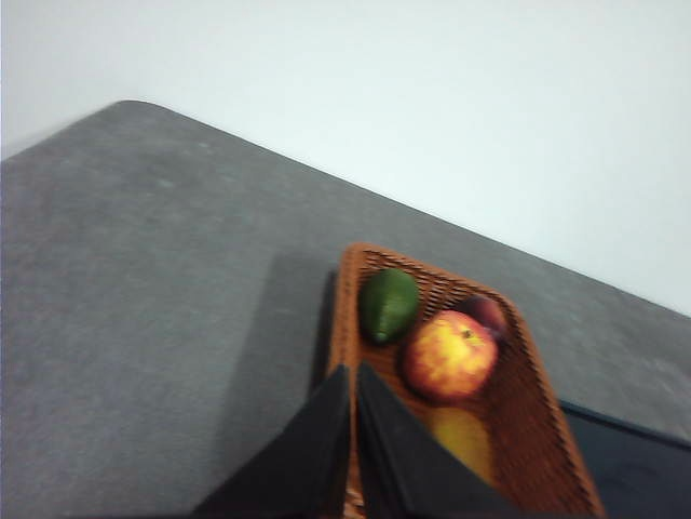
Operator: What planar move lines the claw up with the brown wicker basket located at x=538, y=469, no forward motion? Round it.
Robot: 5 inches to the right and 8 inches down, roughly.
Operator: Along the gripper's forward direction, how far do the fingertips have left to the green fruit located at x=390, y=292? Round it.
Robot: I'd say 11 inches.
Operator: Compute the depth of the brown wicker basket located at x=538, y=469 in camera coordinates. Round it.
Robot: It's about 14 inches away.
Operator: Identify whether the green fruit located at x=390, y=292 is left or right of the gripper in the image.
Robot: That's right.
